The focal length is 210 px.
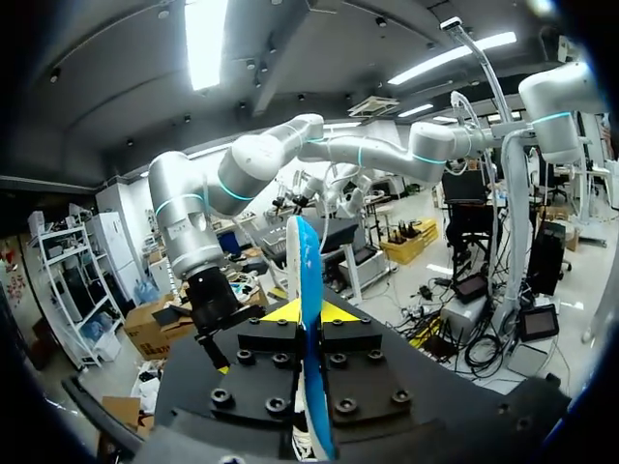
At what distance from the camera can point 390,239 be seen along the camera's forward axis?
7.628 ft

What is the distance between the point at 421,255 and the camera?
87.98 inches

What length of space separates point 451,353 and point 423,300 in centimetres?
72.7

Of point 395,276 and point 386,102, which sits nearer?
point 395,276

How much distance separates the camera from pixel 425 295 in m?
1.51

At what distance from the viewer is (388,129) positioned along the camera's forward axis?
18.630ft

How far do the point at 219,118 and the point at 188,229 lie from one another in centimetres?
464.5

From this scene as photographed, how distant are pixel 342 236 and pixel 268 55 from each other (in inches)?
113.62

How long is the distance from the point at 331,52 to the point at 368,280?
3.69 metres

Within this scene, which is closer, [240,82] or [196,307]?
[196,307]

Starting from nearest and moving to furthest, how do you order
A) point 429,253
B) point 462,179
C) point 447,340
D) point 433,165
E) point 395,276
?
1. point 433,165
2. point 447,340
3. point 462,179
4. point 395,276
5. point 429,253

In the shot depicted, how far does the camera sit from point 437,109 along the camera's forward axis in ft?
14.02

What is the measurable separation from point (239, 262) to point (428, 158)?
5.021 feet

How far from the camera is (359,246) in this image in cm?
209.0

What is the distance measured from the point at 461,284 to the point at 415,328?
0.48m

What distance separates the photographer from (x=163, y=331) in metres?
1.03

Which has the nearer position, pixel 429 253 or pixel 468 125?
pixel 468 125

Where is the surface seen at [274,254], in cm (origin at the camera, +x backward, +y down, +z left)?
(-139.4, 19.4, 25.8)

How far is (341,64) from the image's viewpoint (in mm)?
3078

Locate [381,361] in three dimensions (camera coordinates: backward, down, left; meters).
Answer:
(-0.063, 0.052, -0.027)

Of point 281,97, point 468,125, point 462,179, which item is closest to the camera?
point 468,125

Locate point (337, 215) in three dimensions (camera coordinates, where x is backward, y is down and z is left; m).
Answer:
(-2.230, -0.129, -0.280)

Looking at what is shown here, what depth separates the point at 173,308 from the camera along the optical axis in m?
1.11
